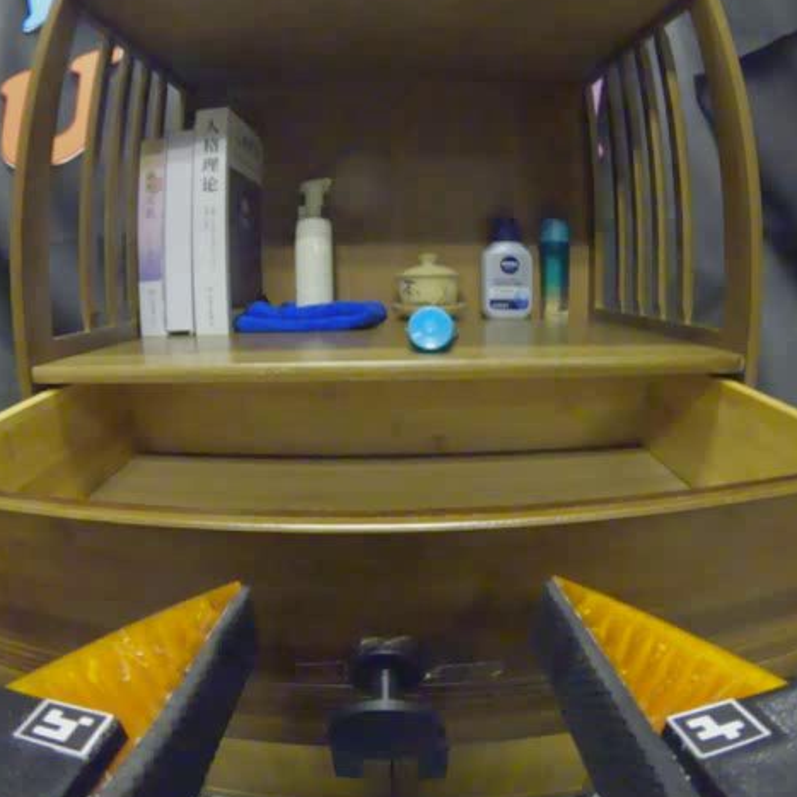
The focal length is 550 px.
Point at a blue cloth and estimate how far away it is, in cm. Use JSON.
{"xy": [349, 314], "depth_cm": 55.9}
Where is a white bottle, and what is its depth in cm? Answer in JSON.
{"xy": [311, 234], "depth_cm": 62.2}
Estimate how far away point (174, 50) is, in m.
0.460
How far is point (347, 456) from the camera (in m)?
0.492
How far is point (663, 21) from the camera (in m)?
0.379
